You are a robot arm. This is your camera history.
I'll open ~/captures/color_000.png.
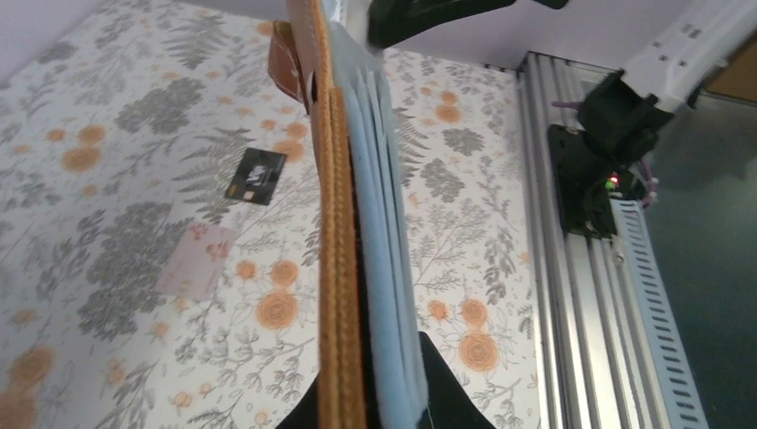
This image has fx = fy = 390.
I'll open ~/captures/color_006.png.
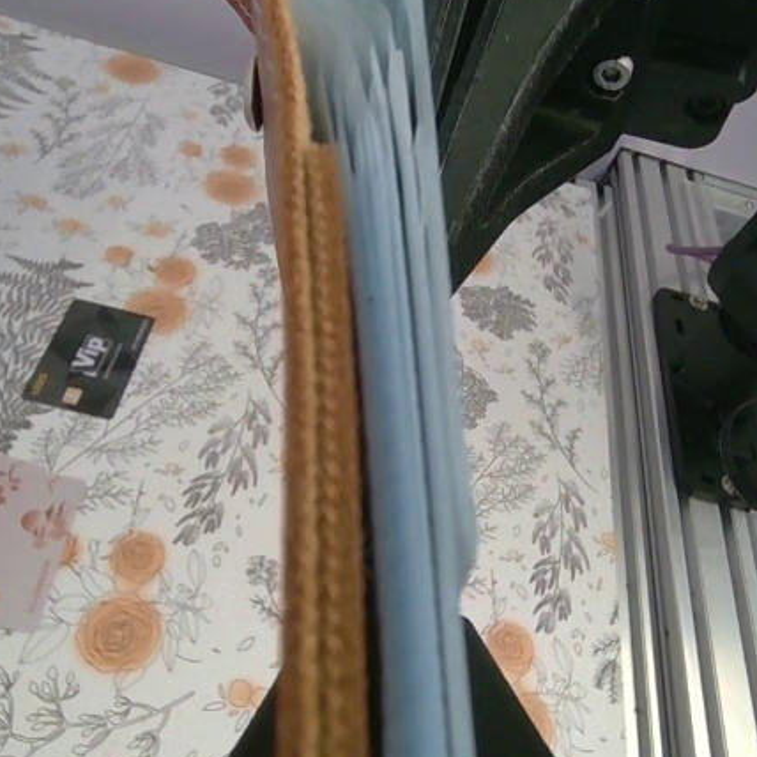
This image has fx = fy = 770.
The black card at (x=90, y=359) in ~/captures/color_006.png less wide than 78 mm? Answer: Yes.
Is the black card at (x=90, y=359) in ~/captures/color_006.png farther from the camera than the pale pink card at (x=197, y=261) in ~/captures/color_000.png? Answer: Yes.
